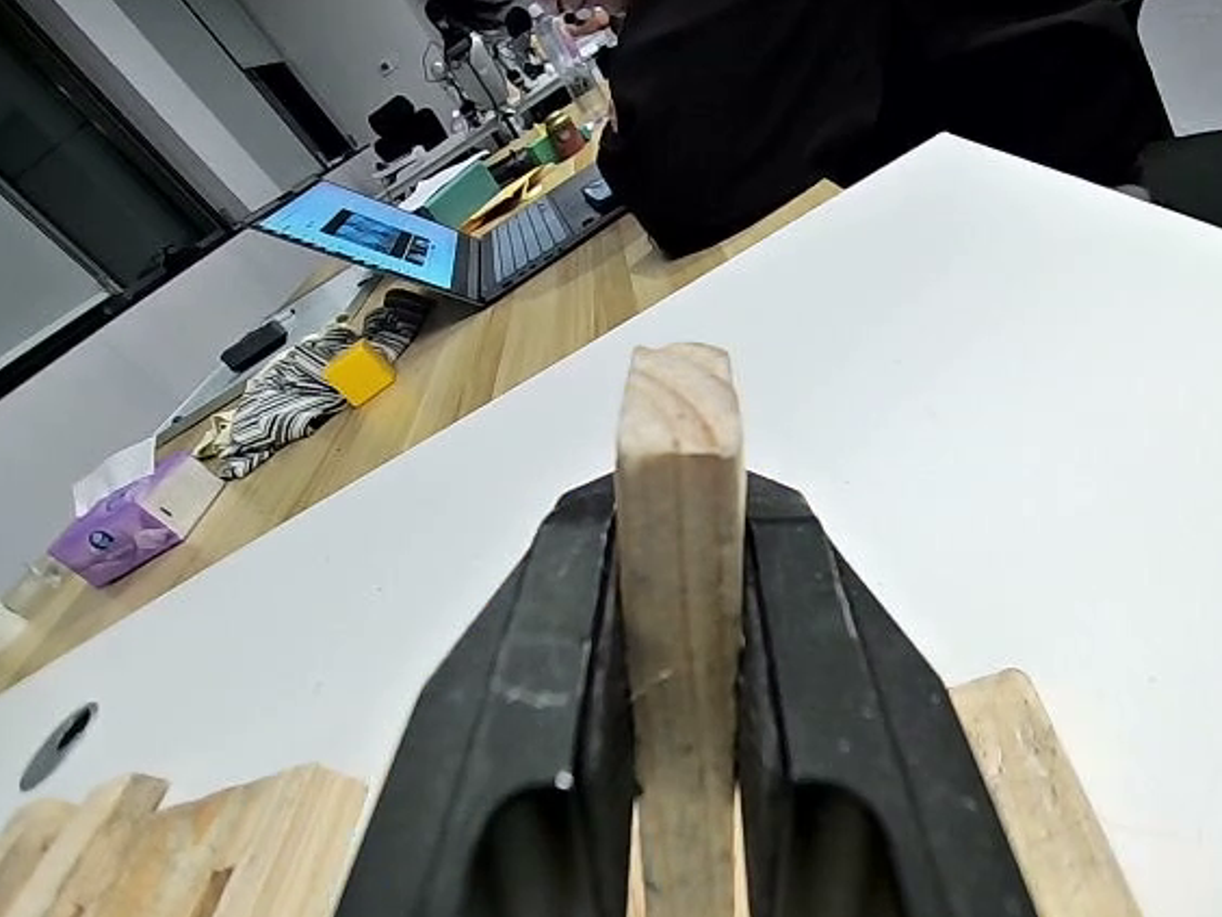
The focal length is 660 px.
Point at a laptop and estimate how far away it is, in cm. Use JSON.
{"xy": [328, 217], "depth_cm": 84.0}
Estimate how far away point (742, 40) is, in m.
0.50
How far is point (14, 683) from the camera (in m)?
0.60
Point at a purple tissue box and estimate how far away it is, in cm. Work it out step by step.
Location: (146, 517)
Opposite edges: (119, 490), (158, 553)
Span in pixels = √((158 − 119)² + (553 − 490)²) = 74 px
True span ≈ 7.1 cm
Depth = focal length × true span ÷ span in pixels = 660 × 7.1 ÷ 74 = 63.3 cm
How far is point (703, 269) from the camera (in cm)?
51.1
